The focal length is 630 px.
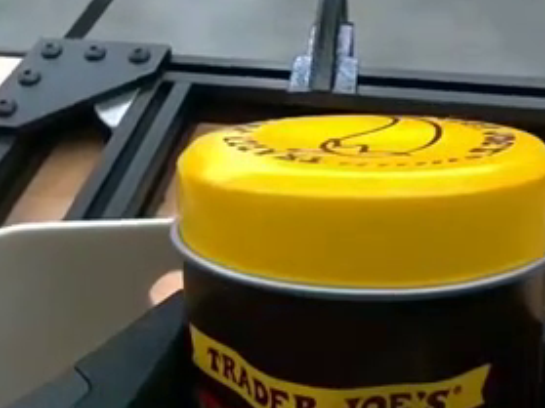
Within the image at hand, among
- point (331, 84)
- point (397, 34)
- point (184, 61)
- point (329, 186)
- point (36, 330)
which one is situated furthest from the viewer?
point (397, 34)

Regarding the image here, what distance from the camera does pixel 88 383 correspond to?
0.071 metres

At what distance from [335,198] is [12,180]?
20.4 cm

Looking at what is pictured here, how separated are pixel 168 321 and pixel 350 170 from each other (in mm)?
38

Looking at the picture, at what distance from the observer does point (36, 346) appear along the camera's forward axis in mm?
134

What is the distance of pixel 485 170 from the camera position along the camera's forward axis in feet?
0.223

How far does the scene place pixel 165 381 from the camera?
7.8 centimetres

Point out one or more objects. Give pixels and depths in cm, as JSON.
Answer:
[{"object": "yellow-lidded jar", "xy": [364, 311], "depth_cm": 6.8}]

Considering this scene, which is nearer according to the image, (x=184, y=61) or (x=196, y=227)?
(x=196, y=227)

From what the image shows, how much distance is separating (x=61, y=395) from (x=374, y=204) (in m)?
0.039

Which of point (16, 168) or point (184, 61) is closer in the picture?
point (16, 168)

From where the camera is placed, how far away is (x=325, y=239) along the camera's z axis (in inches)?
2.64

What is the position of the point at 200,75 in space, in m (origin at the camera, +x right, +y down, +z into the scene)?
(-0.030, -0.054, 0.266)

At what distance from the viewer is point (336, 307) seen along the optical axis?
2.69 inches

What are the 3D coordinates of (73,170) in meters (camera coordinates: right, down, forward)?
(-0.079, -0.013, 0.251)

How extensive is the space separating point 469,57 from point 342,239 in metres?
2.022

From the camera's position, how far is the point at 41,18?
2.328m

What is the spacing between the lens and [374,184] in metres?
0.066
